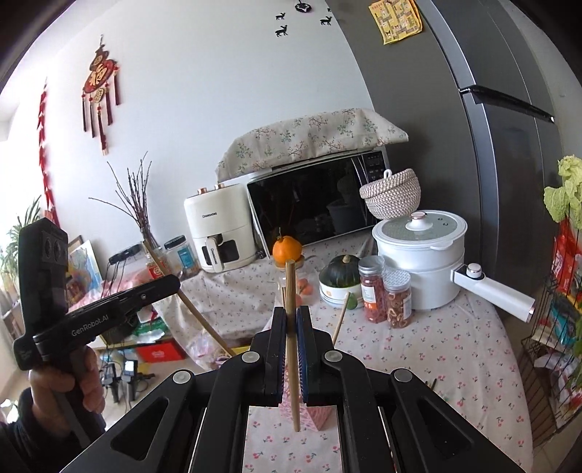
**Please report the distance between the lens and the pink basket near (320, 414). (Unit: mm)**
Roughly 283 mm.

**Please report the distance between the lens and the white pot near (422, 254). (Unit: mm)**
Roughly 388 mm.

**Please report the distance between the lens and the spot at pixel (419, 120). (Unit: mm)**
Roughly 583 mm.

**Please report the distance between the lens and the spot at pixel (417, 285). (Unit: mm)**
Roughly 420 mm.

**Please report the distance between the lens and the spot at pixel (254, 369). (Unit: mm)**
Roughly 72 mm.

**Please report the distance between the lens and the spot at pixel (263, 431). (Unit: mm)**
Roughly 299 mm.

